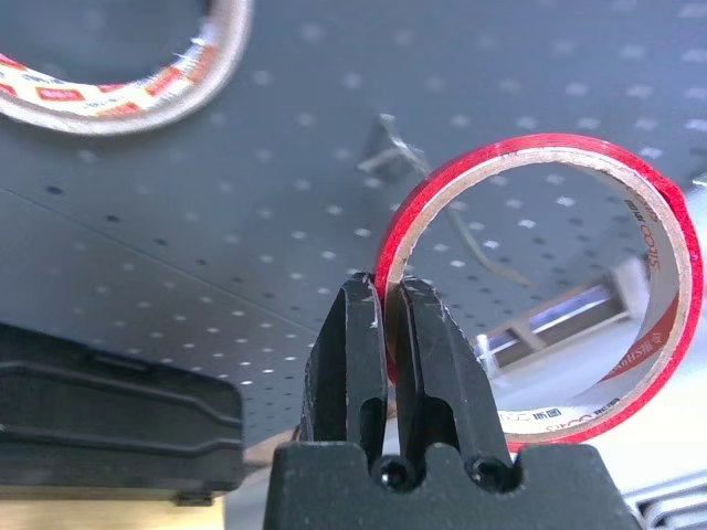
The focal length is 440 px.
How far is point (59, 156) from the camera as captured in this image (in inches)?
6.45

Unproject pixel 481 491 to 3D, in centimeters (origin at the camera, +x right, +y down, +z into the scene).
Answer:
(1.9, 3.2, 6.1)

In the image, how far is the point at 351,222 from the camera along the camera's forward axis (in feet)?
0.74

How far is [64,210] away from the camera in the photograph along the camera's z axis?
181 mm

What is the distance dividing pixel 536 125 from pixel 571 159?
9.5 cm

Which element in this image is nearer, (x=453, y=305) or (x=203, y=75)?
(x=203, y=75)

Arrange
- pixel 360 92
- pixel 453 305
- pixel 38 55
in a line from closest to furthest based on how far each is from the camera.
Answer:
pixel 38 55 < pixel 360 92 < pixel 453 305

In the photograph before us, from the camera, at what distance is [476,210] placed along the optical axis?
0.23 m

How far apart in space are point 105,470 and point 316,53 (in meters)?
0.24

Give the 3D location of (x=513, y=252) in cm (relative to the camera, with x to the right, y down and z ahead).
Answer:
(9.8, -0.5, 25.9)

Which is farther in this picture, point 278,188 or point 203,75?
point 278,188

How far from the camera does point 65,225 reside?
0.612 feet

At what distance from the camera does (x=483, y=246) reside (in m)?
0.25

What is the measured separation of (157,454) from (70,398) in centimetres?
6.1

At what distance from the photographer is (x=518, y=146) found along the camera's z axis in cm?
11.7

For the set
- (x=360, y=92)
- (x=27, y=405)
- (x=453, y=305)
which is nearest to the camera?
(x=360, y=92)

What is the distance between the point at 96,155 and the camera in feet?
0.55

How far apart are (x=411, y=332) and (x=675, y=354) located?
92 mm

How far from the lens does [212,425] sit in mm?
306

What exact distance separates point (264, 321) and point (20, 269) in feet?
0.42

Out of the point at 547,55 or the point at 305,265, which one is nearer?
the point at 547,55

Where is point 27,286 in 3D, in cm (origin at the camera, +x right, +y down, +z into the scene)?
(-15.3, 1.2, 20.6)

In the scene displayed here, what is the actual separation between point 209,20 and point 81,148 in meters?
0.07
